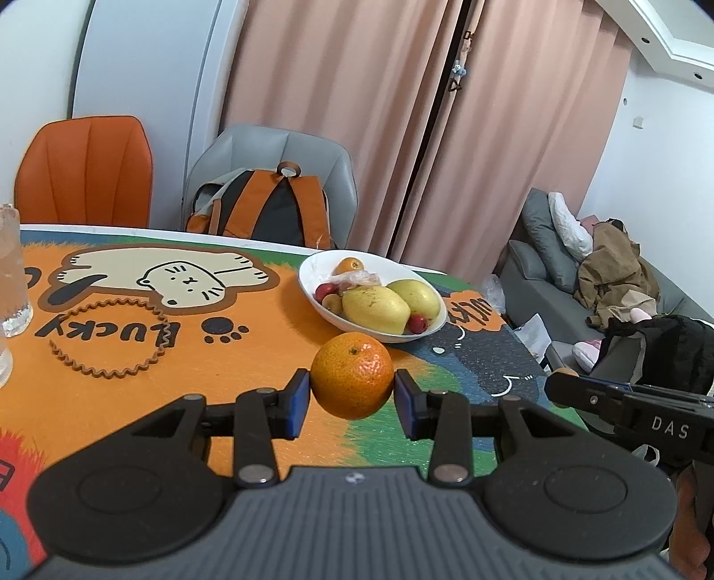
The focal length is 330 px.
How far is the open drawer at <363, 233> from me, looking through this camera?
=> Not visible
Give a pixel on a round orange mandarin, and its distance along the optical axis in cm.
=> <353, 375>, 13 centimetres
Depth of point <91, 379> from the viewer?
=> 23 centimetres
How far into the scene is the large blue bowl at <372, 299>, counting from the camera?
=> Not in this picture
